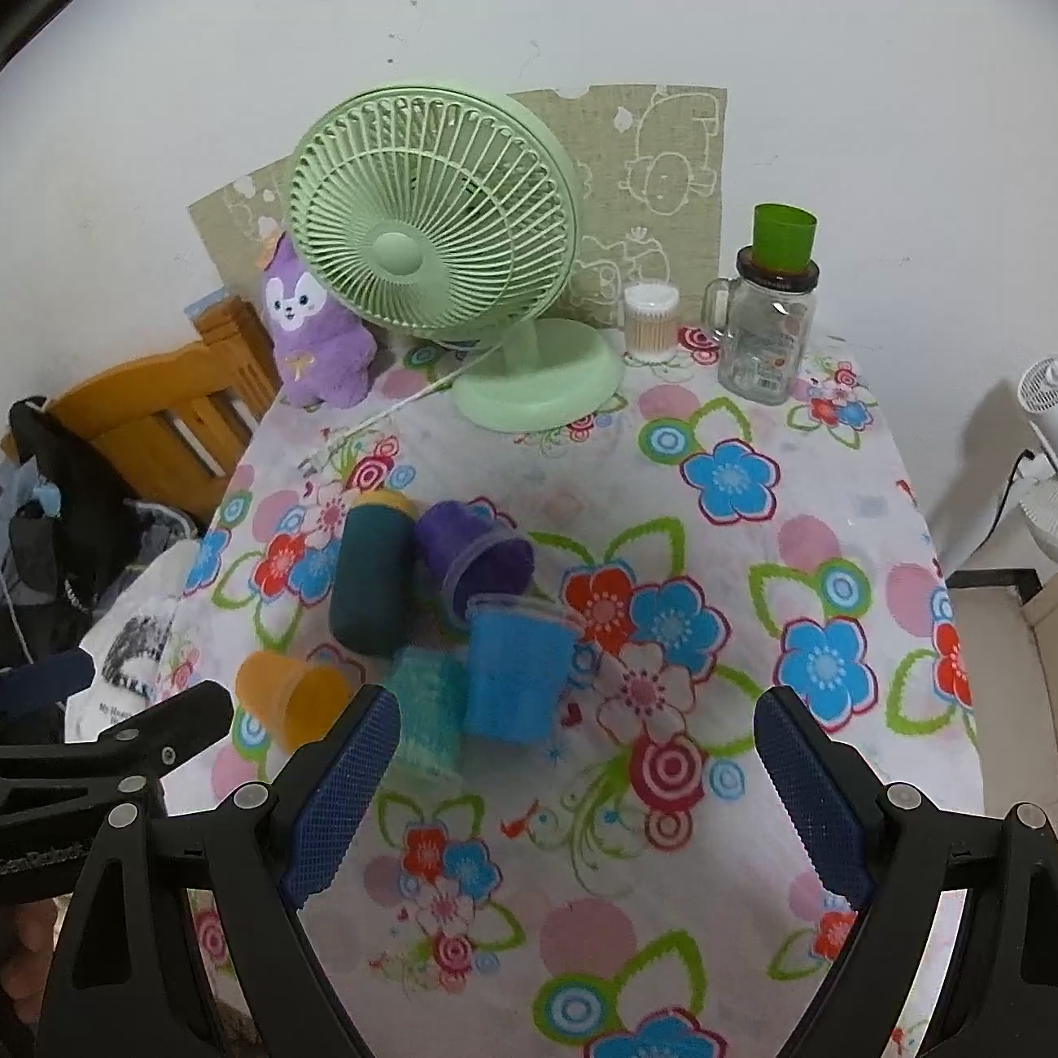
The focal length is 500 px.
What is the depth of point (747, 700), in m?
0.311
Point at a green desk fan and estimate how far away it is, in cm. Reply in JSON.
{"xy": [432, 211], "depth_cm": 23.5}
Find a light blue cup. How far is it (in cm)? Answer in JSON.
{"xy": [522, 640], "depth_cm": 28.2}
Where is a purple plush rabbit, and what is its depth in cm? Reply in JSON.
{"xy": [324, 351], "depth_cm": 45.7}
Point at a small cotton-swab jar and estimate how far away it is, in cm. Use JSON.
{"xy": [649, 303], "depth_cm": 43.8}
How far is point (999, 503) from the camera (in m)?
0.516
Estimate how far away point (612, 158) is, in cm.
36.8
